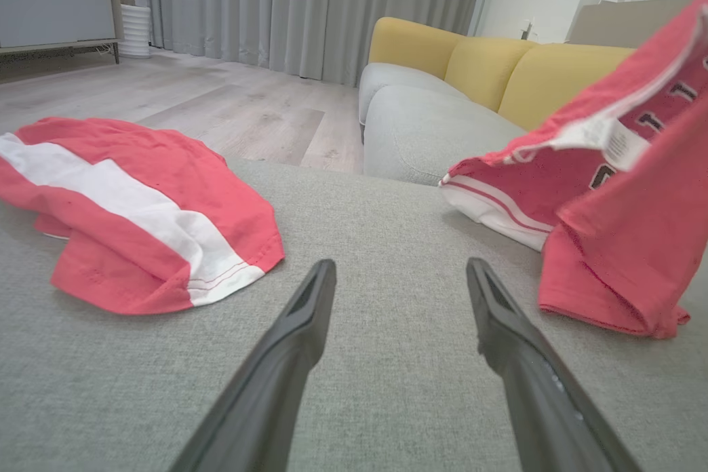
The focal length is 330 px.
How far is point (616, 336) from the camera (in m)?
0.239
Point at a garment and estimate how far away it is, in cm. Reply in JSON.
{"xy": [131, 191], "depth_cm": 21.9}
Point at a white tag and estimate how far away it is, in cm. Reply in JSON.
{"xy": [626, 145], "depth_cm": 21.9}
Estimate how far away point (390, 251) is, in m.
0.269
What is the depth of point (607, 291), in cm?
24.0
